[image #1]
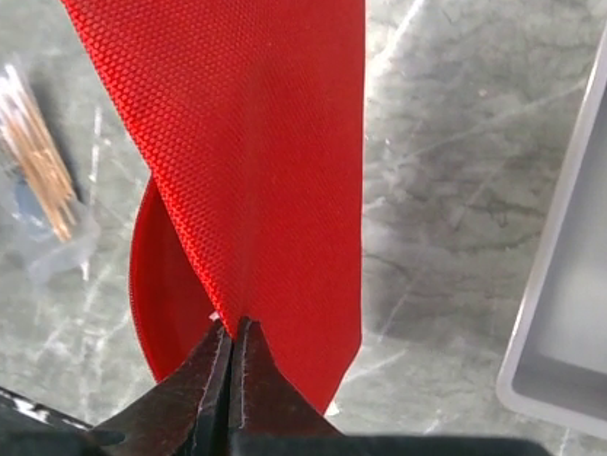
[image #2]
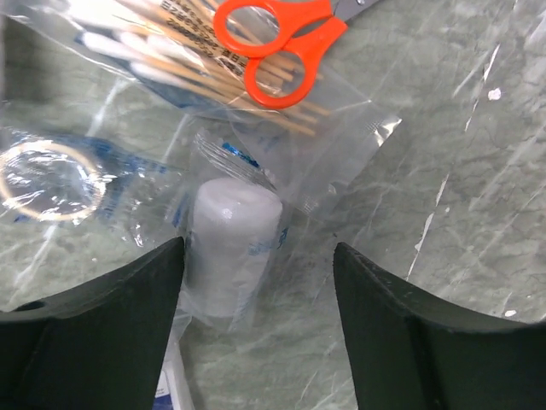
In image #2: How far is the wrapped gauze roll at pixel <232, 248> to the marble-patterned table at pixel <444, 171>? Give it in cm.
12.0

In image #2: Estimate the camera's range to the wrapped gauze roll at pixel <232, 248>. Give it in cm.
12.3

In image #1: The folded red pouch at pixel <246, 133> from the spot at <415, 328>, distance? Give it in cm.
19.5

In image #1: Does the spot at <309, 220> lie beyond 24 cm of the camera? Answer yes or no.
no

